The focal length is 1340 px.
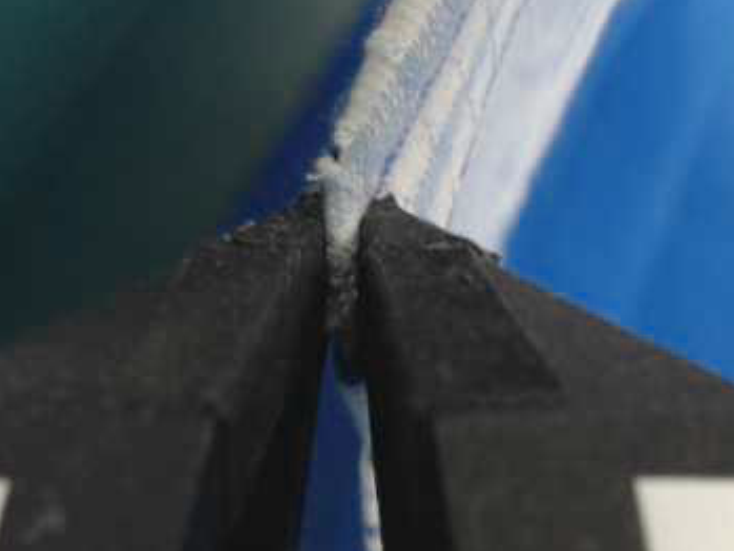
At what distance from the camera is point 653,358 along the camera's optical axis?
0.10 meters

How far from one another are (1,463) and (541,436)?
0.04 meters

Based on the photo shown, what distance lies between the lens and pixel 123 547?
76 millimetres

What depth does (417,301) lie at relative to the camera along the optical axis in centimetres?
11.8

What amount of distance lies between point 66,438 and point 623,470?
0.118 feet

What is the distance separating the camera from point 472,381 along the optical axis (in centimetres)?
10.0

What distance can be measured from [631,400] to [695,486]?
14mm

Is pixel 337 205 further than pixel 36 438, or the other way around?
pixel 337 205

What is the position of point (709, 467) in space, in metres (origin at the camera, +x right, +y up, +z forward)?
(0.021, -0.012, 0.084)

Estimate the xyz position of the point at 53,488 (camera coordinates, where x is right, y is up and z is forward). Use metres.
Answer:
(-0.019, -0.013, 0.082)

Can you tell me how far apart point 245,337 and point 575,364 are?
0.03 meters

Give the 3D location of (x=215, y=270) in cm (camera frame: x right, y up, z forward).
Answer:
(-1.4, 0.0, 12.4)

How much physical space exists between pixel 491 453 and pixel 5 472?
0.101ft

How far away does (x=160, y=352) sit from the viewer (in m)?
0.10

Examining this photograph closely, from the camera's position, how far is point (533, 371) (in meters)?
0.10

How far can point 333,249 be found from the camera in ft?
0.51

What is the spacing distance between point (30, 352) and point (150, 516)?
0.094 ft

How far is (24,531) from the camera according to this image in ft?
0.25

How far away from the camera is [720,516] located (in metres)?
0.08
